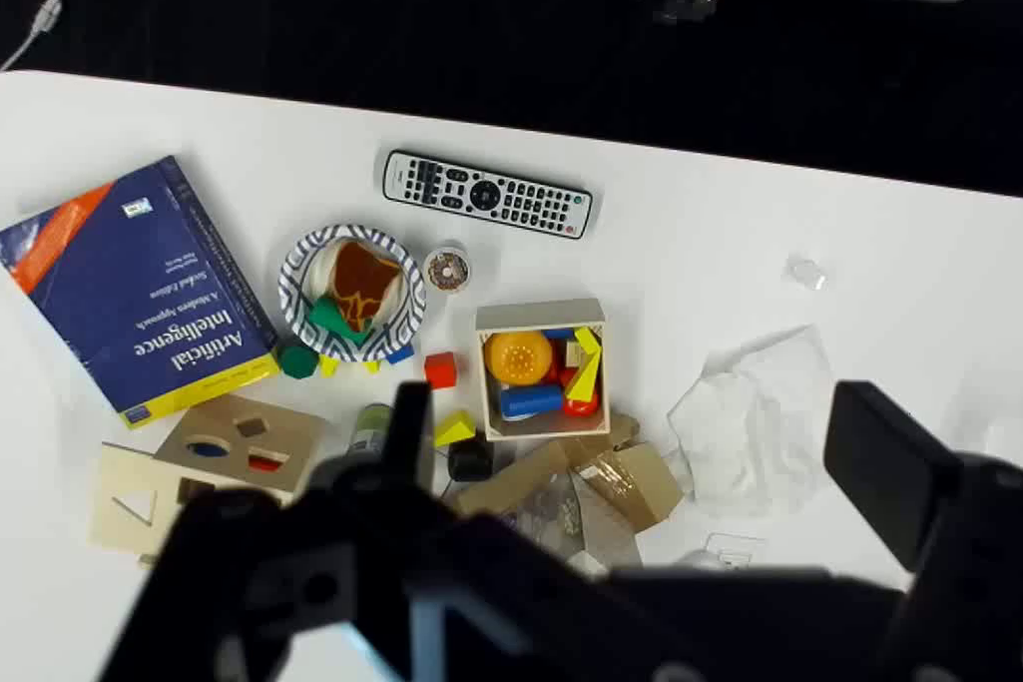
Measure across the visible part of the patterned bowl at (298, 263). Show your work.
Actual span ≈ 15.3 cm
Opposite edges: (278, 285), (425, 300)
Span in the image = √((425 − 278)² + (300 − 285)²) = 148 px
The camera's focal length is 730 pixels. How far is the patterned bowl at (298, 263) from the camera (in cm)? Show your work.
Distance from the camera = focal length × actual span ÷ span in the image = 730 × 15.3 ÷ 148 = 75.5 cm
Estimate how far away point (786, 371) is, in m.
0.834
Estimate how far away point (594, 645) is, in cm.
7.4
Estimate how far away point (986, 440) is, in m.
0.874
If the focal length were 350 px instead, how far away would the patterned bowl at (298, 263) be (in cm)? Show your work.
Distance from the camera = focal length × actual span ÷ span in the image = 350 × 15.3 ÷ 148 = 36.2 cm
